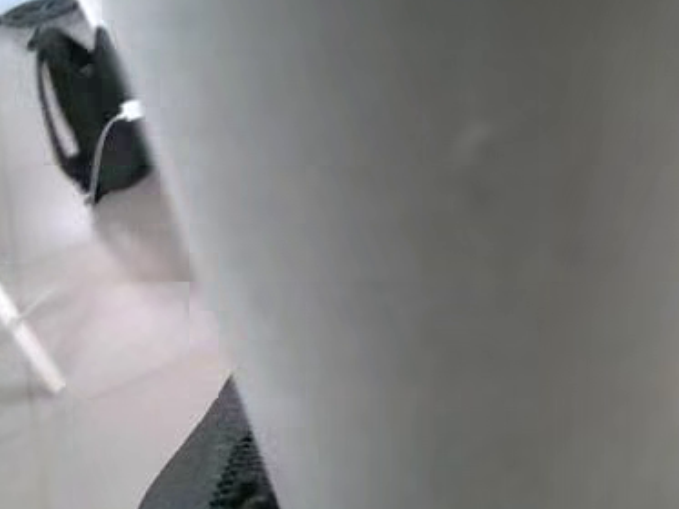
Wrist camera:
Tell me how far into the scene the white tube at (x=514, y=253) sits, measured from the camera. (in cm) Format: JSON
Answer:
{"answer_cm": 4.2}
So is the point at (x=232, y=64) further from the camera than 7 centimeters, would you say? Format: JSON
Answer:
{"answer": false}
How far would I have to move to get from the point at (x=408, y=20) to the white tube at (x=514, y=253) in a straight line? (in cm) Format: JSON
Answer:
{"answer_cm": 1.4}
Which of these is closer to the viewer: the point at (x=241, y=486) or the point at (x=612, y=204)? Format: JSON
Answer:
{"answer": "point at (x=612, y=204)"}
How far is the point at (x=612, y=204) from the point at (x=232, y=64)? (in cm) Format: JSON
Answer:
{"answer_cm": 2.3}
